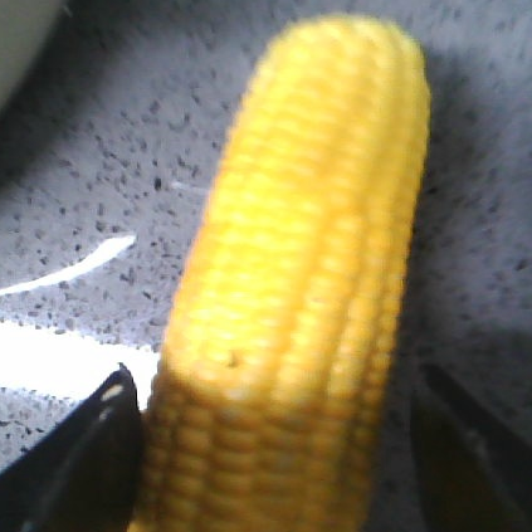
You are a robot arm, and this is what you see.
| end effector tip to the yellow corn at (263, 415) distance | 0.5in |
